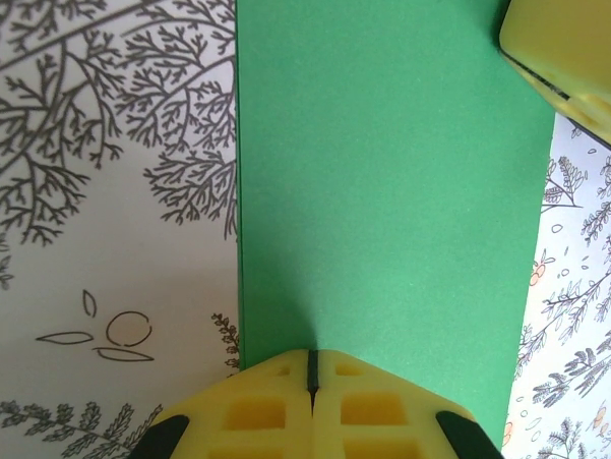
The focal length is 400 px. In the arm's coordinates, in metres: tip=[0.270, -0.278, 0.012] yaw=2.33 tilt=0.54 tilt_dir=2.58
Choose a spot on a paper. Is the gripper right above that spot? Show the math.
Paper: pixel (108, 264)
Going straight down, the gripper lands at: (309, 366)
Error right in the picture: about -0.038 m
Error up in the picture: about 0.035 m
Picture right, in the arm's axes = (cos(yaw), sin(yaw)) = (cos(2.33), sin(2.33)) = (-0.688, 0.725)
Picture up, in the arm's axes = (-sin(yaw), cos(yaw)) = (-0.725, -0.688)
Move = error right * picture right + error up * picture up = -0.038 * (-0.688, 0.725) + 0.035 * (-0.725, -0.688) = (0.001, -0.052) m
New position = tip + move = (0.270, -0.278) + (0.001, -0.052) = (0.271, -0.330) m
Length of the move = sqrt(0.001^2 + (-0.052)^2) = 0.052 m
Lined up (within 0.02 m)? 0.052 >= 0.02, so no
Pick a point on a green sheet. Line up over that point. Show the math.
Green sheet: pixel (394, 142)
Going straight down, the gripper lands at: (309, 366)
Error right in the picture: about 0.022 m
Error up in the picture: about 0.051 m
Picture right, in the arm's axes = (cos(yaw), sin(yaw)) = (cos(2.33), sin(2.33)) = (-0.688, 0.725)
Picture up, in the arm's axes = (-sin(yaw), cos(yaw)) = (-0.725, -0.688)
Move = error right * picture right + error up * picture up = 0.022 * (-0.688, 0.725) + 0.051 * (-0.725, -0.688) = (-0.052, -0.019) m
New position = tip + move = (0.270, -0.278) + (-0.052, -0.019) = (0.218, -0.297) m
Length of the move = sqrt((-0.052)^2 + (-0.019)^2) = 0.055 m
Already lined up (within 0.02 m)? 0.055 >= 0.02, so no
